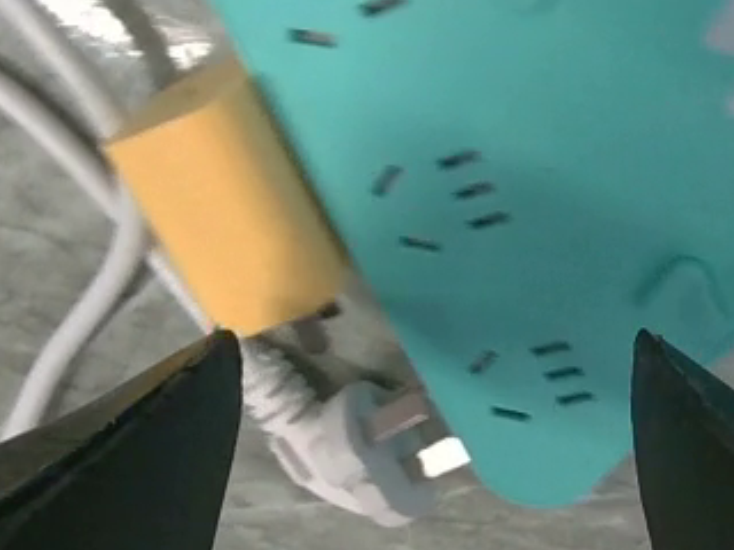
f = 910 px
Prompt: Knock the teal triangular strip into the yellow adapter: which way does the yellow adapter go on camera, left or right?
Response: left

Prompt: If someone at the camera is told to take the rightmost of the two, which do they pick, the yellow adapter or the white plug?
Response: the white plug

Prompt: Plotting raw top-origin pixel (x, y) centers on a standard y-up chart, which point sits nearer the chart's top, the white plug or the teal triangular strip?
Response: the white plug

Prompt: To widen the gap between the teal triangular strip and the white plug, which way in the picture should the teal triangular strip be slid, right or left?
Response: right

